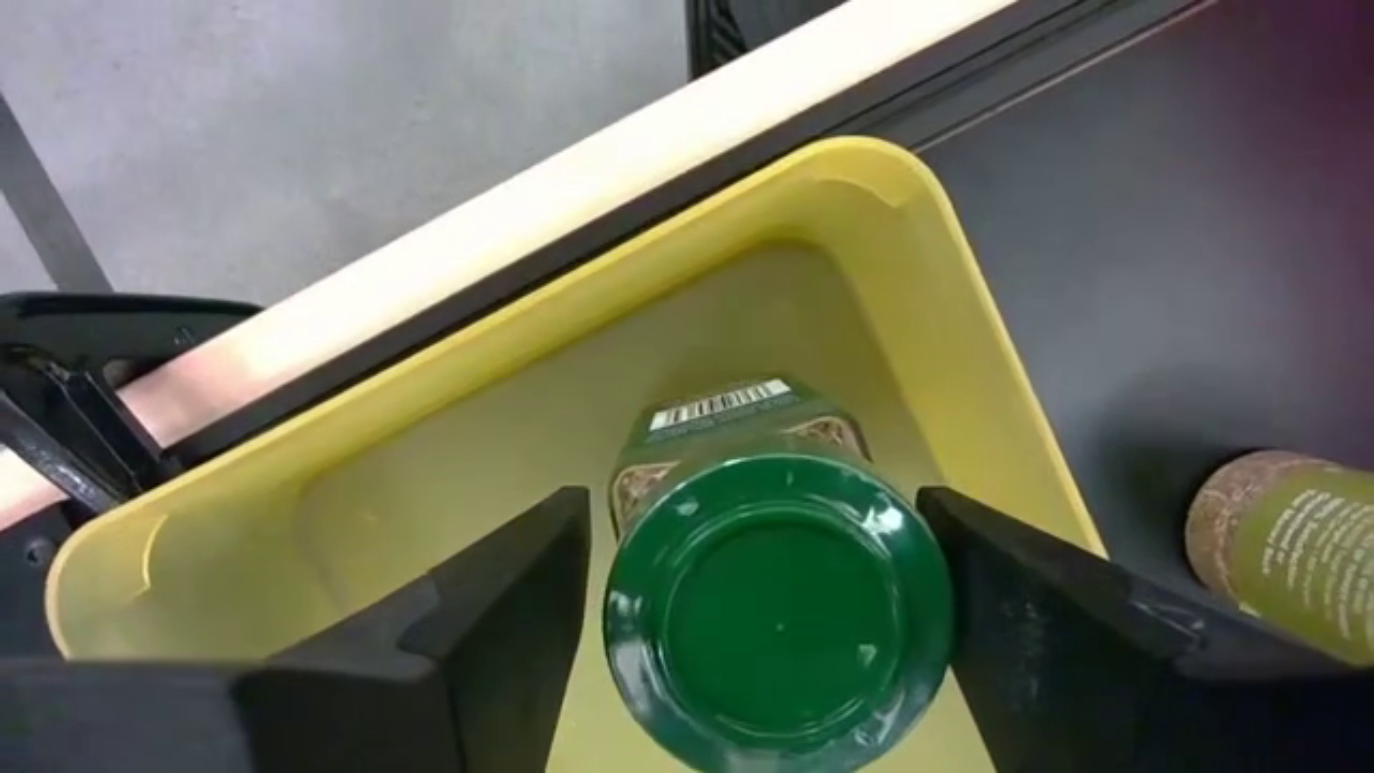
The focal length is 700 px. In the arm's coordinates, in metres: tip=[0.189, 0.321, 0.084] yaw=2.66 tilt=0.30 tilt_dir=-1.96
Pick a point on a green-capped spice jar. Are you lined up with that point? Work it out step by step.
Green-capped spice jar: pixel (780, 600)
Going straight down, the gripper lands at: (757, 514)
Gap right in the picture ~ 0.001 m
Gap up in the picture ~ -0.004 m
Picture right, in the arm's axes = (cos(yaw), sin(yaw)) = (cos(2.66), sin(2.66)) = (-0.886, 0.463)
Picture up, in the arm's axes = (-sin(yaw), cos(yaw)) = (-0.463, -0.886)
Move = gap right * picture right + gap up * picture up = 0.001 * (-0.886, 0.463) + (-0.004) * (-0.463, -0.886) = (0.001, 0.004) m
Target = tip + move = (0.189, 0.321) + (0.001, 0.004) = (0.190, 0.325) m
Length of the move = sqrt(0.001**2 + 0.004**2) = 0.004 m
Lined up (within 0.02 m)? 0.004 < 0.02, so yes
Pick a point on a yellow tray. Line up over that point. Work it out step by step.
Yellow tray: pixel (808, 280)
Going straight down, the gripper lands at: (757, 514)
Gap right in the picture ~ 0.018 m
Gap up in the picture ~ 0.044 m
Picture right, in the arm's axes = (cos(yaw), sin(yaw)) = (cos(2.66), sin(2.66)) = (-0.886, 0.463)
Picture up, in the arm's axes = (-sin(yaw), cos(yaw)) = (-0.463, -0.886)
Move = gap right * picture right + gap up * picture up = 0.018 * (-0.886, 0.463) + 0.044 * (-0.463, -0.886) = (-0.036, -0.031) m
Target = tip + move = (0.189, 0.321) + (-0.036, -0.031) = (0.153, 0.290) m
Length of the move = sqrt((-0.036)**2 + (-0.031)**2) = 0.048 m
Lined up before moving (within 0.02 m)? 0.048 >= 0.02, so no
